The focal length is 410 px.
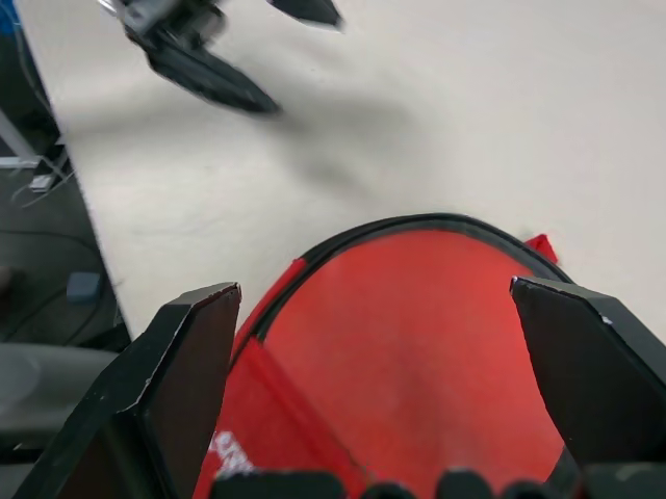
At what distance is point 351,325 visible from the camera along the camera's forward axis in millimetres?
222

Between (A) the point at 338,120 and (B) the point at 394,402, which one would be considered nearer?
(B) the point at 394,402

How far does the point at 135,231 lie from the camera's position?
0.272m

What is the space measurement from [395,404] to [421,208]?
5.21 inches

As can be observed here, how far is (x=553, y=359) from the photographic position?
0.278ft

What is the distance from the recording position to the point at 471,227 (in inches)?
10.17

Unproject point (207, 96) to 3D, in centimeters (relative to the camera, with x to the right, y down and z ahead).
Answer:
(-7.0, -8.9, 23.7)

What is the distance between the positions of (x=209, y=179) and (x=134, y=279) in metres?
0.087

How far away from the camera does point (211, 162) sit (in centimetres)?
30.2

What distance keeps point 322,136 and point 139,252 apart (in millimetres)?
154

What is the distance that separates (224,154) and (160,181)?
0.163 ft

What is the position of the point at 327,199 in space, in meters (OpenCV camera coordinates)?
(0.000, -0.034, 0.281)

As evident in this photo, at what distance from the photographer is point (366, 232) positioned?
0.253 meters

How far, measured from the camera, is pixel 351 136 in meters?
0.314

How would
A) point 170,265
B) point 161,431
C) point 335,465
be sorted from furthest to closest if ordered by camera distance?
point 170,265, point 335,465, point 161,431

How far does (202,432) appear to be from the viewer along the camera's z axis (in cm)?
7.6

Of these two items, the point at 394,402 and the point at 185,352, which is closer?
the point at 185,352

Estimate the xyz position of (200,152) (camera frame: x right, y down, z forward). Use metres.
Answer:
(-0.096, -0.073, 0.308)

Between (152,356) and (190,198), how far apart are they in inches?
9.34

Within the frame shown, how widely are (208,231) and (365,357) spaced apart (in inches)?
5.22

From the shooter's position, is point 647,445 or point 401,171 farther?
point 401,171

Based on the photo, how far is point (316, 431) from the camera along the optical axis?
0.186 meters

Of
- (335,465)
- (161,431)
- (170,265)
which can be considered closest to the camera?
(161,431)
